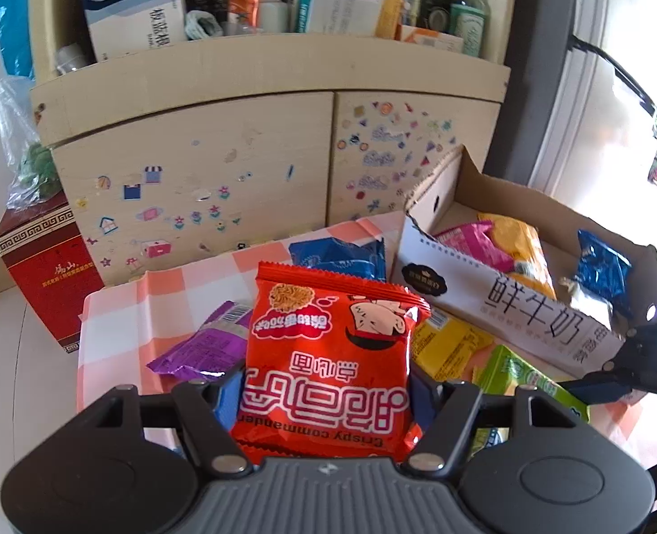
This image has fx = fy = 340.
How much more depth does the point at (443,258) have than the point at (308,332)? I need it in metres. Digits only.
0.12
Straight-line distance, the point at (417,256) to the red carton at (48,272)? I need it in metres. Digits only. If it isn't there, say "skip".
0.55
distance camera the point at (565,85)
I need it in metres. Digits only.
0.34
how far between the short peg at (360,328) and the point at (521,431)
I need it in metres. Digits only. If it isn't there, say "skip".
skip
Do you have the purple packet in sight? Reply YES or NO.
YES
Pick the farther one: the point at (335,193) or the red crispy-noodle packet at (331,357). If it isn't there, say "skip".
point at (335,193)
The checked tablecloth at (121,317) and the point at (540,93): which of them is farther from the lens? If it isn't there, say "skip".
point at (540,93)
